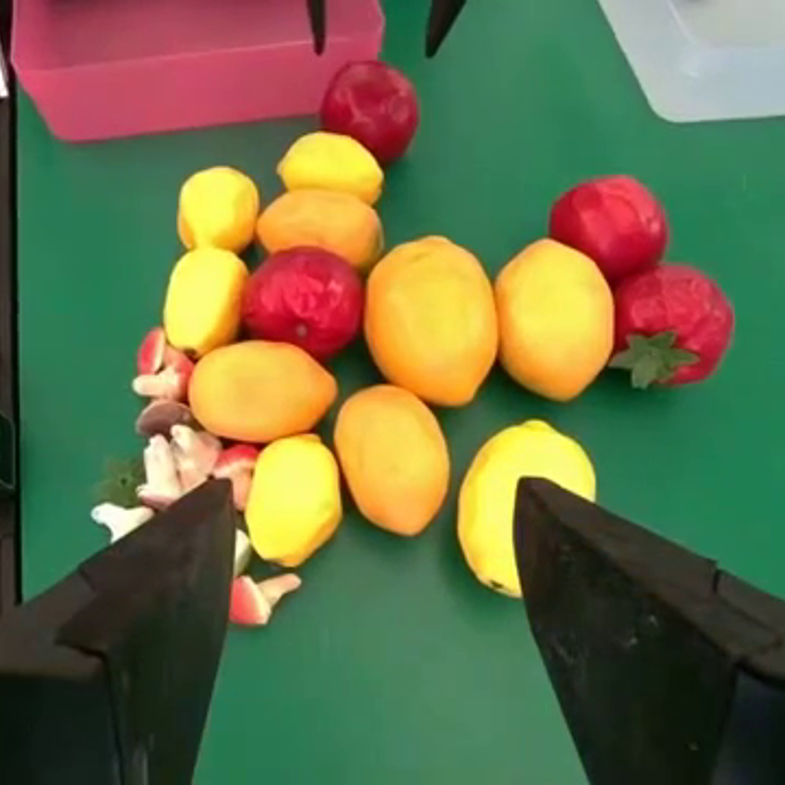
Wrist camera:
If the red strawberry at (672,302) must end up exactly halfway across the photo, which way does it travel, right or left?
[1] right [2] left

[2]

Coming at the red strawberry at (672,302) from the side nearest the gripper: is that from the left or right in the image?
[1] left [2] right

[1]

If y increases upward from the bottom of the image, is the y of the red strawberry at (672,302) minus the y of the fruit at (391,445) positive or negative?
[1] negative [2] positive

[2]

